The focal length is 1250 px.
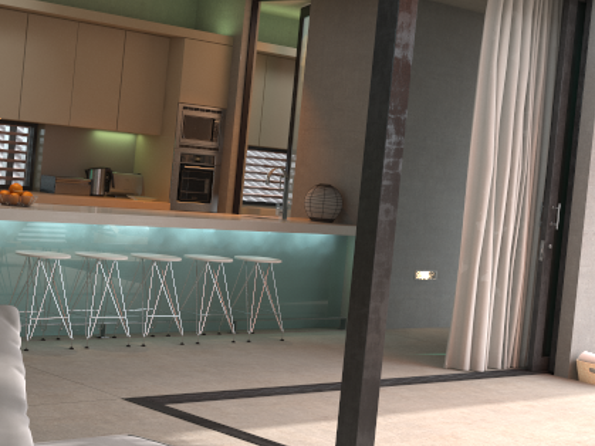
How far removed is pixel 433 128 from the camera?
37.3 feet

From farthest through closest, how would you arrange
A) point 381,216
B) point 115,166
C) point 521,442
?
point 115,166 → point 521,442 → point 381,216

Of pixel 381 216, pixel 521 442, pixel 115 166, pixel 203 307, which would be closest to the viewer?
pixel 381 216

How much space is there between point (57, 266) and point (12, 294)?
403 millimetres

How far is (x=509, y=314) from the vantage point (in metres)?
9.42

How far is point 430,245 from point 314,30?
2.24m

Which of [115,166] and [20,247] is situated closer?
[20,247]

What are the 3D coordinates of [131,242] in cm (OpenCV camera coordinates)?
(-124, 14, 936)

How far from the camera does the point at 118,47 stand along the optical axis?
11.6 metres

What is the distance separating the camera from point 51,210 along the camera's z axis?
28.4ft

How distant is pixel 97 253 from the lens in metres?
8.90

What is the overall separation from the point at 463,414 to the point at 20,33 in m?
5.54

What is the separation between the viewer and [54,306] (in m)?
8.96

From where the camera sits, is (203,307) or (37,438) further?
(203,307)

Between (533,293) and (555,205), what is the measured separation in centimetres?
71

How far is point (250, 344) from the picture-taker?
946 centimetres

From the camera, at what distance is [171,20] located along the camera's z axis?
1252 cm

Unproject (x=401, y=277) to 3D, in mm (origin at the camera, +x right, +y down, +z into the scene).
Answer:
(930, 490, 11263)

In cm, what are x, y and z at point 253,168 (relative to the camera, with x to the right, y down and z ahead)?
(-48, -60, 1368)

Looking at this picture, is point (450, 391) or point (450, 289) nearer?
point (450, 391)

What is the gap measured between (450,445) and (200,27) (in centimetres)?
702

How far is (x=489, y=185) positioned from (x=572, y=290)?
107cm

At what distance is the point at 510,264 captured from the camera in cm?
942
